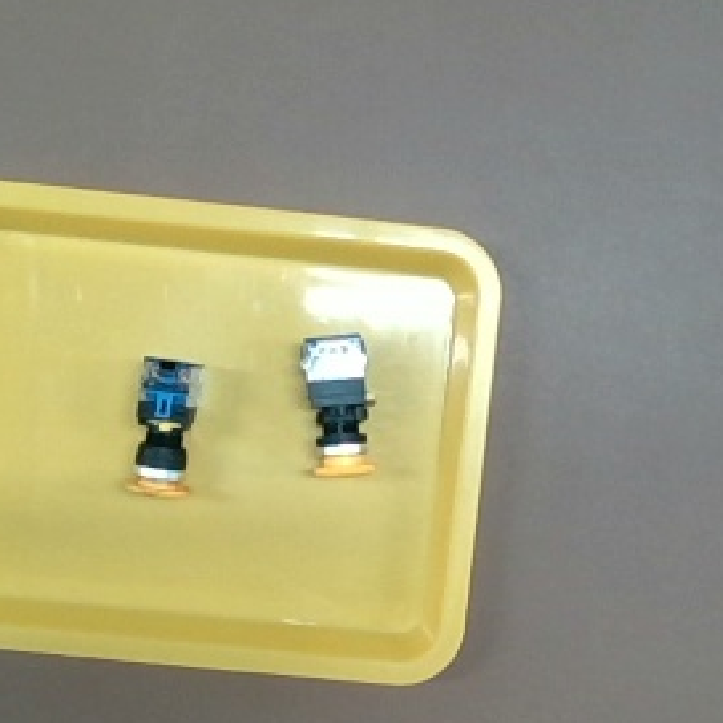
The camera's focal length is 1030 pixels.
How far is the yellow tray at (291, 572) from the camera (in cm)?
58.3
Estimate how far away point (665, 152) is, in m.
0.597
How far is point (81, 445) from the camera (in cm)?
60.6
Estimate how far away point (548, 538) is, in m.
0.618
